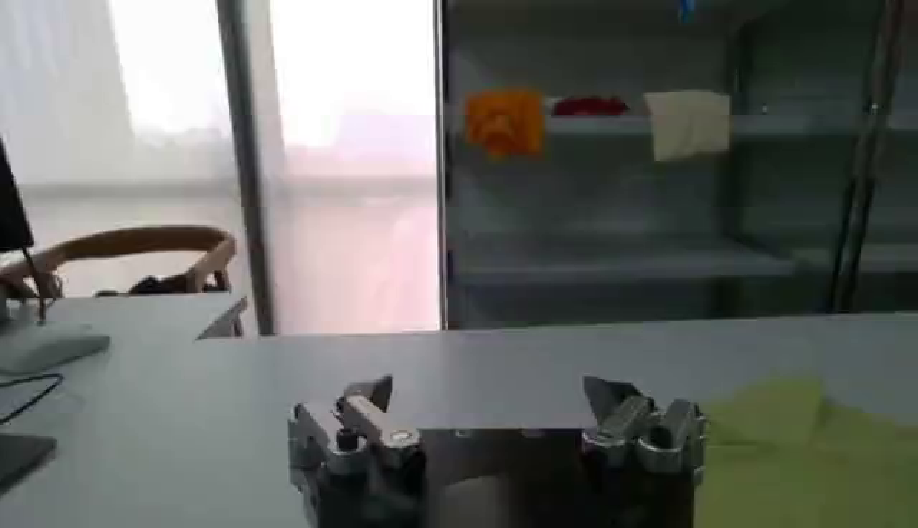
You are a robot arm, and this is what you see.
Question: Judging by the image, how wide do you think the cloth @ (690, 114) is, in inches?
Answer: Around 7.5 inches across.

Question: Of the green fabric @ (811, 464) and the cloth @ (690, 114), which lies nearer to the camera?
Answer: Should be the green fabric.

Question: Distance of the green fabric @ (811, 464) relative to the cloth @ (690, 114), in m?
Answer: Somewhere around 0.950 meters.

